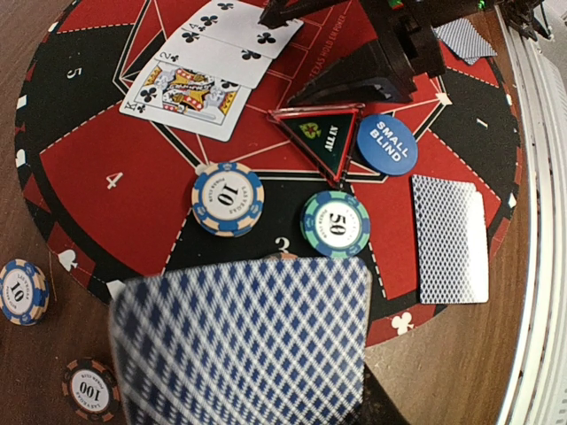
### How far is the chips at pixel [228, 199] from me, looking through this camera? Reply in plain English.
Roughly 15.9cm from the viewpoint.

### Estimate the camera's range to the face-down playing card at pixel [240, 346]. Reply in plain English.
Estimated at 5.0cm.

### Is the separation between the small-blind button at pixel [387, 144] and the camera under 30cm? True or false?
True

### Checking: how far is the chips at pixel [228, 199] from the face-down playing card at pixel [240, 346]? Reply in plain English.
Best guess: 11.7cm.

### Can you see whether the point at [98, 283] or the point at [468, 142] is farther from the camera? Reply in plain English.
Probably the point at [468, 142].

